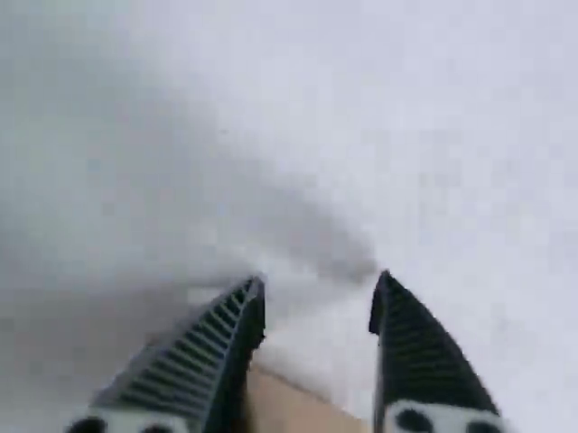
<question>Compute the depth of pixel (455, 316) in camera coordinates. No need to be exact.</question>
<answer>Pixel (455, 316) sits about 0.15 m away.</answer>
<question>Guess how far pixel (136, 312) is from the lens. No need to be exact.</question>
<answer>Close to 0.13 m.</answer>
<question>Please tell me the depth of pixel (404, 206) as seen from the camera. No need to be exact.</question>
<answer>Estimated at 0.12 m.</answer>
